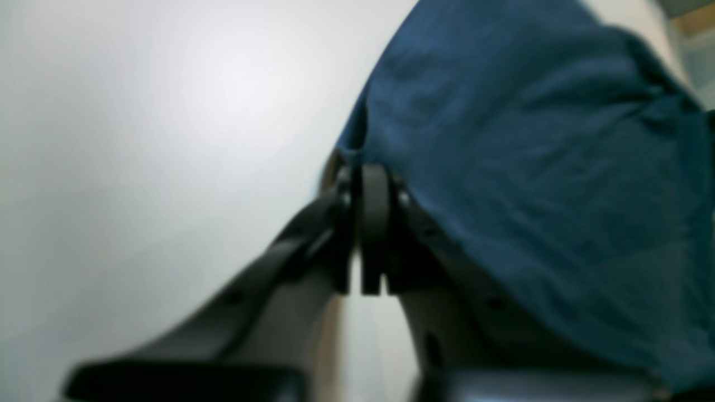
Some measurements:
Operator: how far away is point (299, 44) from the camera in this shot
1: 0.067m
2: 0.165m
3: 0.105m
Robot: 2
Operator: What distance separates point (372, 74) from the camera?
1: 0.289m
2: 0.186m
3: 0.451m
Robot: 2
Operator: Distance, point (195, 105) to point (91, 58)?
1: 0.009m
2: 0.039m
3: 0.080m
4: 0.019m
Robot: 2
Operator: How far does point (372, 74) sit from point (299, 44)?
1: 0.046m
2: 0.088m
Robot: 1
Operator: what depth is point (195, 105) at
1: 0.268m
2: 0.190m
3: 0.377m
4: 0.135m
Robot: 4
Operator: What depth would a depth sensor at the camera report for point (91, 58)?
1: 0.247m
2: 0.118m
Robot: 2
Operator: Estimate depth: point (281, 121).
1: 0.696m
2: 0.326m
3: 1.486m
4: 0.153m
Robot: 4
Operator: Report the depth value at point (33, 238).
1: 0.052m
2: 0.199m
3: 0.101m
Robot: 3
